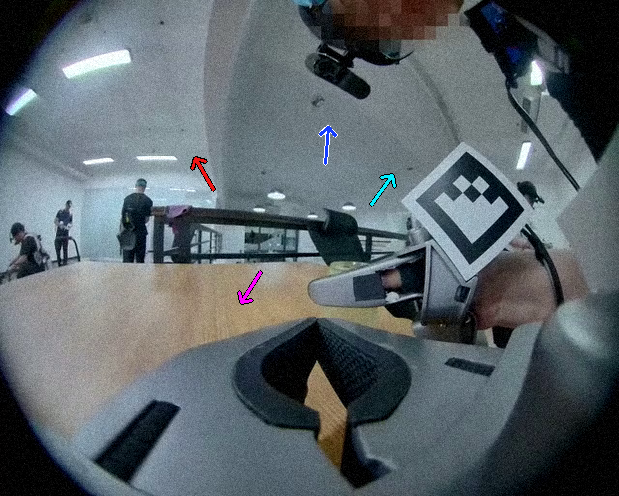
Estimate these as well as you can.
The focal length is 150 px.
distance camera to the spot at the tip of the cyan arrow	14 feet
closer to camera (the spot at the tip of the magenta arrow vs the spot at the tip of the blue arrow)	the spot at the tip of the magenta arrow
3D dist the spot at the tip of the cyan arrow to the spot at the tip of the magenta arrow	18 feet
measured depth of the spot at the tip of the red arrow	10 feet
